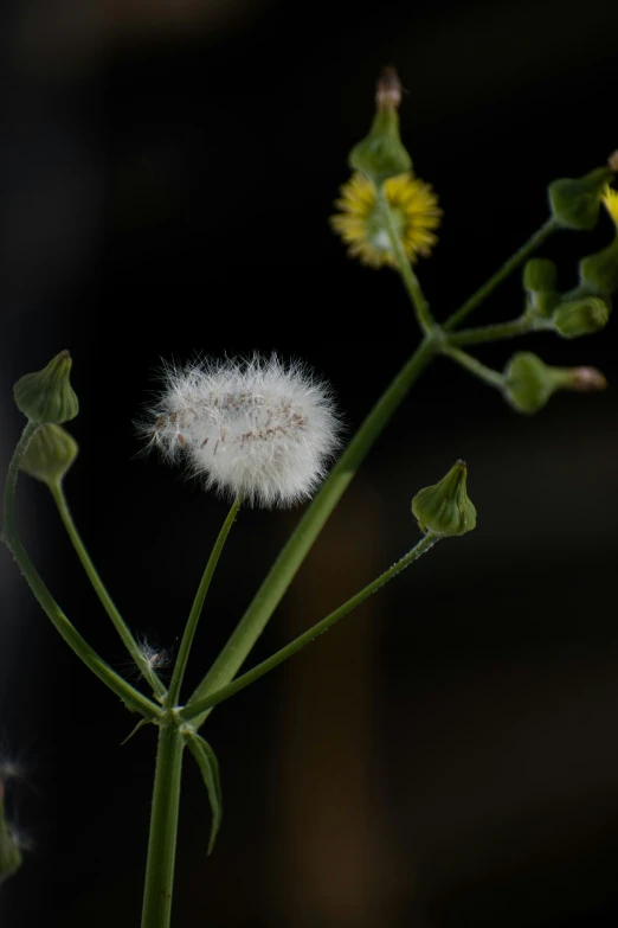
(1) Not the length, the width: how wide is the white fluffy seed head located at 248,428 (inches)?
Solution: 1.1 inches
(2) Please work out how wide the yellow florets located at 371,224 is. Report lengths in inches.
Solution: 0.8 inches
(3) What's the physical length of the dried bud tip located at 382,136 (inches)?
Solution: 0.7 inches
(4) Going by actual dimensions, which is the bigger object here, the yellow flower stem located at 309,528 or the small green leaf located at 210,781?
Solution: the yellow flower stem
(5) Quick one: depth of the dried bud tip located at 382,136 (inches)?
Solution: 8.7 inches
